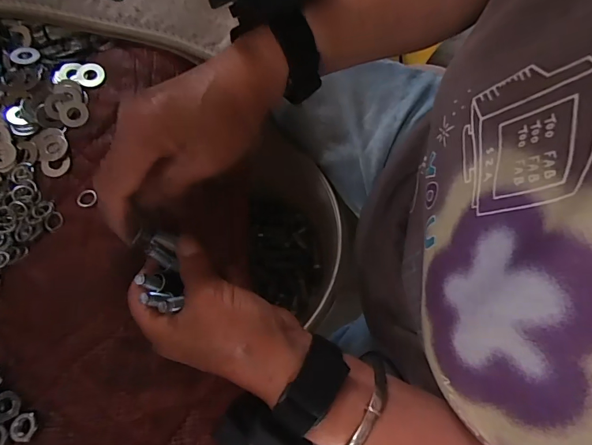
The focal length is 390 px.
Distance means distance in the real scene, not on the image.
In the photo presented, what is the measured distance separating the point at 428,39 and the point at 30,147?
0.310 m

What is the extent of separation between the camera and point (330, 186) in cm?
44.4

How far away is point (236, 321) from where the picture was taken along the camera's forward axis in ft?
0.745

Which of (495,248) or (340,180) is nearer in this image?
(495,248)

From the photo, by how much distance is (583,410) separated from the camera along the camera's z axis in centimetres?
14.5

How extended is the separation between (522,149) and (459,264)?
0.060 metres

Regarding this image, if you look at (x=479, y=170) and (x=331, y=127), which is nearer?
(x=479, y=170)

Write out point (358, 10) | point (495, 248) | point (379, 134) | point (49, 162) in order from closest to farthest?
point (495, 248) → point (358, 10) → point (49, 162) → point (379, 134)

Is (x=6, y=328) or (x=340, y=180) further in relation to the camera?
(x=340, y=180)

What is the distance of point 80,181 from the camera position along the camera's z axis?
29.5 centimetres

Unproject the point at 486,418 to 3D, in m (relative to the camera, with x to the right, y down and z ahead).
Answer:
(0.084, 0.086, 0.172)

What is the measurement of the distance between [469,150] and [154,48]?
26.7 cm

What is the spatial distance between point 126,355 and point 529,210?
0.260 meters

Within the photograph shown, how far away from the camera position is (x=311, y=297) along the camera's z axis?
0.592 metres

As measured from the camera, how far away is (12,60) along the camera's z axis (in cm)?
31.6

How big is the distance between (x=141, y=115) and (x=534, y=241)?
0.202m

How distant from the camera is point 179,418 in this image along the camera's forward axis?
0.911 ft

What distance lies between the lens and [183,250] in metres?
0.266

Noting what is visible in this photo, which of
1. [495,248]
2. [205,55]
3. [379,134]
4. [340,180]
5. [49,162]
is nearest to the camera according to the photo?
[495,248]

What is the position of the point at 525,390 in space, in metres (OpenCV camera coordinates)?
(0.095, 0.069, 0.161)

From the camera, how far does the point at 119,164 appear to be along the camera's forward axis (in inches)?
8.45

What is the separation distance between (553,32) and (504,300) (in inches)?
4.62

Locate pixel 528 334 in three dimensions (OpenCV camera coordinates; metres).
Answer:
(0.095, 0.046, 0.159)
